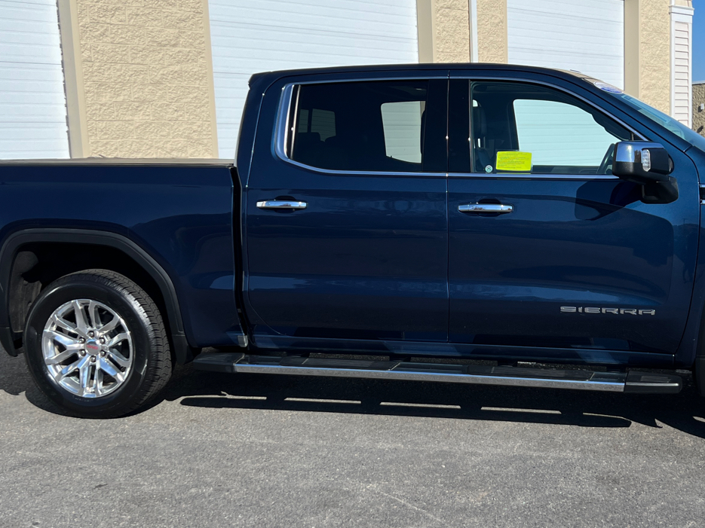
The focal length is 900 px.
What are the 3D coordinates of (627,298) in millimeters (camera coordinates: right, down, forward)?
(1349, 170, 4280)

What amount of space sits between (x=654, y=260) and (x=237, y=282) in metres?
2.20

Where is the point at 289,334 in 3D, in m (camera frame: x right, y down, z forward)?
(-0.34, 0.39, 4.99)

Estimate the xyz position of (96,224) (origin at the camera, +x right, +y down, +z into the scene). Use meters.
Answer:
(-1.41, -0.22, 5.13)

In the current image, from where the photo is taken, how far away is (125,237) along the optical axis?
5088mm

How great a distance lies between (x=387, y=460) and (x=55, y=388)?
6.82 ft

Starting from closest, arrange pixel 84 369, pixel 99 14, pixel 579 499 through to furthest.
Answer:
pixel 579 499 → pixel 84 369 → pixel 99 14

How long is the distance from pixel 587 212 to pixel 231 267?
1929 millimetres

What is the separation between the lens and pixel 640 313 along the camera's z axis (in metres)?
4.27

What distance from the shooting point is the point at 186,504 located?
3.95 metres

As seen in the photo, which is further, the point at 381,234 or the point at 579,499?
the point at 381,234

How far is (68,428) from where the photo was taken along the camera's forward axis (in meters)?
5.17

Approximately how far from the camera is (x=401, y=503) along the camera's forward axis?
3.83m

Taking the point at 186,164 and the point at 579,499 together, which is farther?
the point at 186,164

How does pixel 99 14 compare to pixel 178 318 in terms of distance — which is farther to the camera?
pixel 99 14

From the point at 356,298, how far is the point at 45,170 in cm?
193

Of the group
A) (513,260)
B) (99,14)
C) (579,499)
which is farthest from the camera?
(99,14)

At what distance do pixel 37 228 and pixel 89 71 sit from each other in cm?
533

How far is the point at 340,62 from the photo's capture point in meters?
12.3

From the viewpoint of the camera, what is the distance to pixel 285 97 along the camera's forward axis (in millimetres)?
5036

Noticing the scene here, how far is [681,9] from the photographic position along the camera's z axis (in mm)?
16618

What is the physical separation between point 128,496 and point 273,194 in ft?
5.59

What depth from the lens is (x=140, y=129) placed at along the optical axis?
10.5 meters
